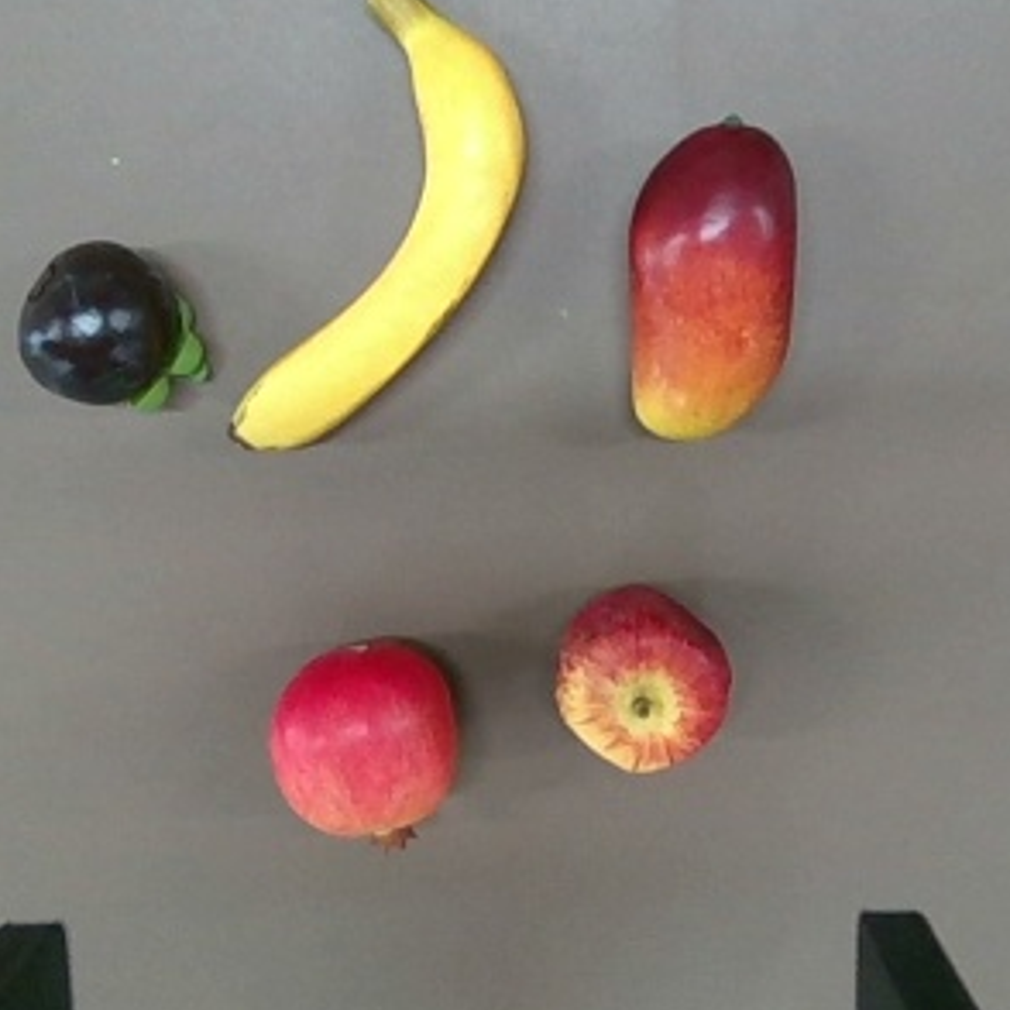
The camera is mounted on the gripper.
If a divider were set up midway between the banana and the apple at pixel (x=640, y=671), which compartment would the banana end up in, from the camera's view: right or left?
Answer:
left
To push the apple toward the banana, should I put my hand on the left or right side of the apple, as seen from the camera?
Answer:
right
